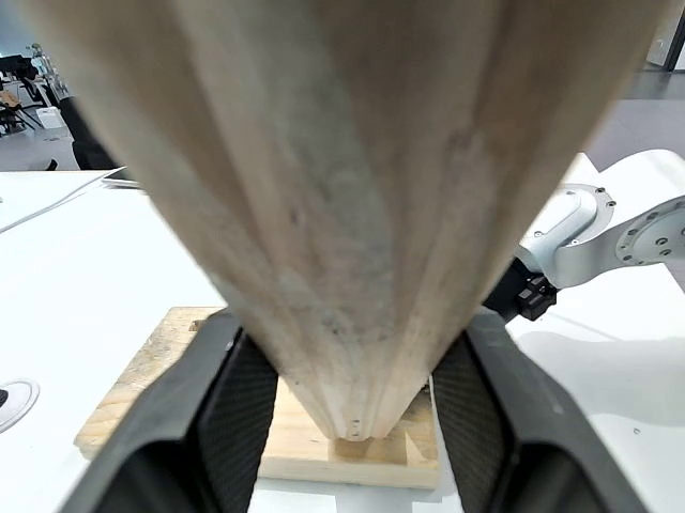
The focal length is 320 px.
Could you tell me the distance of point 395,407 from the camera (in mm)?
100

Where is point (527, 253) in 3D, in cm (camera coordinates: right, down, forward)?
(11.0, -1.6, 20.1)

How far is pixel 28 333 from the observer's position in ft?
1.11

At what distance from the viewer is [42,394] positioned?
0.27 m

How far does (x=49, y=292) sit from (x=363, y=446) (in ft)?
1.46

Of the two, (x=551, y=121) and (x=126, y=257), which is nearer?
(x=551, y=121)

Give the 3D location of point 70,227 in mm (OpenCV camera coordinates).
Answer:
(-470, -89, 546)

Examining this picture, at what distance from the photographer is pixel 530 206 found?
4.6 centimetres

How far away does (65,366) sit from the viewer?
11.78 inches

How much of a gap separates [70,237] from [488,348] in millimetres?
657

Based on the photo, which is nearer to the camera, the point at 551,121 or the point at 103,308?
the point at 551,121

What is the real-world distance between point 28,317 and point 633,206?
22.02 inches

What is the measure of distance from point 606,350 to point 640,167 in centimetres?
14.1

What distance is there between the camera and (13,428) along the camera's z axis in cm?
25.1

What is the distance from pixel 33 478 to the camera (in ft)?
0.71

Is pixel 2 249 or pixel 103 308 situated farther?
pixel 2 249

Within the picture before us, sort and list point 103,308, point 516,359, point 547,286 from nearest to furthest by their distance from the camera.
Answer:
1. point 516,359
2. point 547,286
3. point 103,308

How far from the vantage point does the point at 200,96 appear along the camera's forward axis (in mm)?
37

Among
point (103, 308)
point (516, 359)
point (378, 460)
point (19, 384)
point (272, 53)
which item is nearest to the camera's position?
point (272, 53)

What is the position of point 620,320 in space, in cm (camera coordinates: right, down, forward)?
(23.4, 3.5, 28.1)

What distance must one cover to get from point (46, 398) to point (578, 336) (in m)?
0.45

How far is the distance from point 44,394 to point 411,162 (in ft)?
1.22

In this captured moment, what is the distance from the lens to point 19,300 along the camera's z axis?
39.1 centimetres
